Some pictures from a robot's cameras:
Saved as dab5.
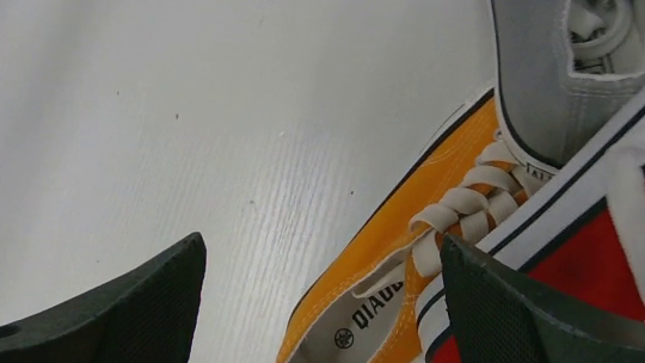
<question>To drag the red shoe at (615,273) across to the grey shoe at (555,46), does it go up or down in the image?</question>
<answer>Up.</answer>
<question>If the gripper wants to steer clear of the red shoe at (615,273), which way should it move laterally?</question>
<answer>Left.</answer>
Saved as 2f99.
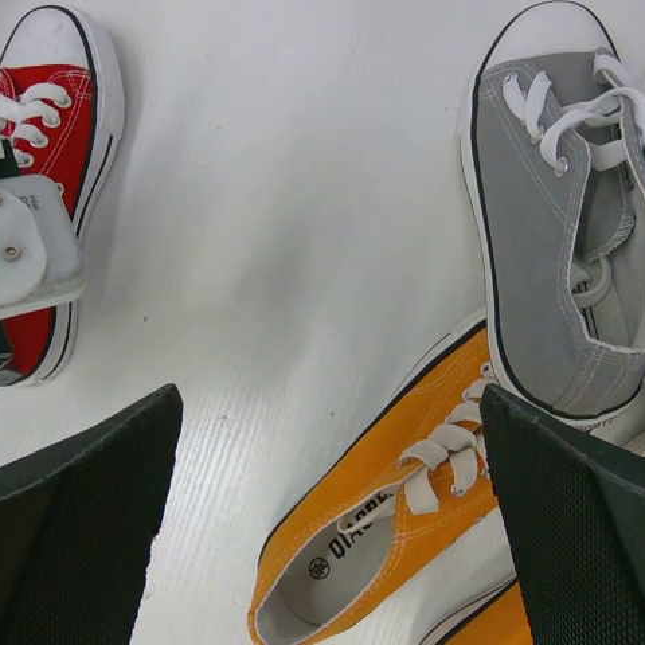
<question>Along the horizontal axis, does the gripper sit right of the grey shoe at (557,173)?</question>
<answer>No.</answer>
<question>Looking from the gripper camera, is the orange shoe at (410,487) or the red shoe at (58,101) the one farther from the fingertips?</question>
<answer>The red shoe.</answer>
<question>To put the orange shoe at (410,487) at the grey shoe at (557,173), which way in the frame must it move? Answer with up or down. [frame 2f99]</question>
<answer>Up.</answer>
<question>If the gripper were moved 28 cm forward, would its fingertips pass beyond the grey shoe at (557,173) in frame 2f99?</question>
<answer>Yes.</answer>
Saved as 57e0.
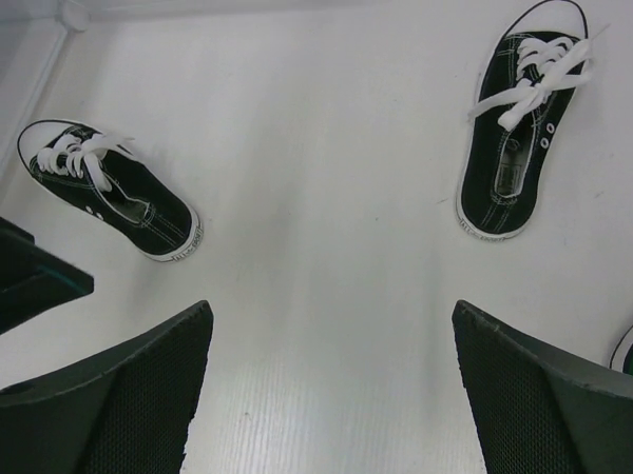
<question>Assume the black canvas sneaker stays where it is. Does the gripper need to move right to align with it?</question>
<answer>No.</answer>
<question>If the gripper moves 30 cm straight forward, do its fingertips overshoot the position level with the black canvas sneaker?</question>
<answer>Yes.</answer>
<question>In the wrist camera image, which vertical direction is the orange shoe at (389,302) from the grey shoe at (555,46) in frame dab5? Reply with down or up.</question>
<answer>Down.</answer>
